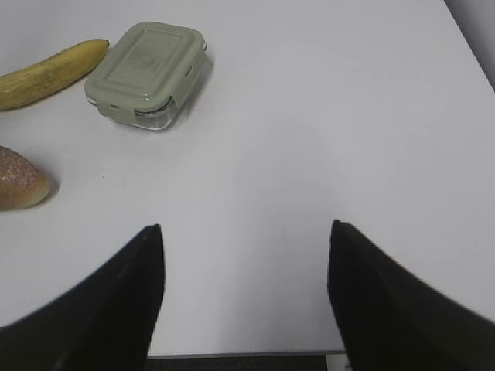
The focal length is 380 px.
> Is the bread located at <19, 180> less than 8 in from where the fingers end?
No
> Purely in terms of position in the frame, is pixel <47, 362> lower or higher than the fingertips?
Pixel <47, 362> is lower in the frame.
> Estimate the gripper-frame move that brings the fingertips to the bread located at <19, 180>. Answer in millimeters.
Move the gripper 210 mm to the left, 85 mm down and 234 mm forward.
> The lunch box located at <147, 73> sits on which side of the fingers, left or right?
From what I can see, left.
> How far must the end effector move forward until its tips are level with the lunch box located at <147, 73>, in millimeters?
328 mm more.
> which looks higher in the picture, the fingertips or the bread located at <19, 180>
In the picture, the bread located at <19, 180> appears higher than the fingertips.
